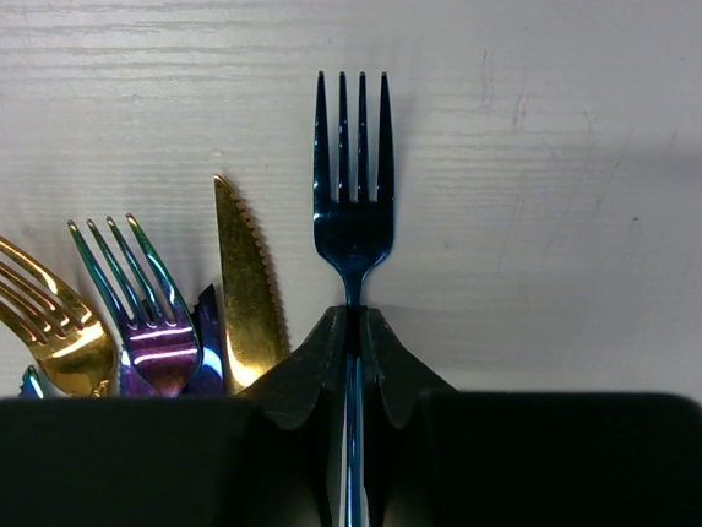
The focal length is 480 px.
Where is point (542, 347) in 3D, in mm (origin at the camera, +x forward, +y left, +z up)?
(151, -60, -26)

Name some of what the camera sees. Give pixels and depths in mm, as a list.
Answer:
- purple fork (150, 314): 148 mm
- blue fork (354, 204): 135 mm
- gold knife (244, 291): 146 mm
- gold fork (38, 314): 150 mm

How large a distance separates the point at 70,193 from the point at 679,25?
0.579 ft

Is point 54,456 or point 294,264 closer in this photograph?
point 54,456

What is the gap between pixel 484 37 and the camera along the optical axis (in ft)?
0.417

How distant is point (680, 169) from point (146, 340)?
6.53 inches

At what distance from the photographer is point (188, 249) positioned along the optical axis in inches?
5.71

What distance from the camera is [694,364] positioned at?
15.2 centimetres

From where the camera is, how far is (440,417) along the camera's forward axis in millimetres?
39

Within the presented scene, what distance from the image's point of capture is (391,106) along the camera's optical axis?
0.133 metres

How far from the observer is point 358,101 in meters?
0.129

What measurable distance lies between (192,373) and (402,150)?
0.094 meters

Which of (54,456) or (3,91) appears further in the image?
(3,91)

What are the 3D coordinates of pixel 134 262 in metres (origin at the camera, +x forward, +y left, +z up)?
(0.143, 0.065, 0.000)

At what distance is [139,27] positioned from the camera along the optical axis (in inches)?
5.06

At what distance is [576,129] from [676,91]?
0.028 metres

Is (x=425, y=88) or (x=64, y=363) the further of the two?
(x=64, y=363)

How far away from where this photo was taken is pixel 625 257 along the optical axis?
14.3cm
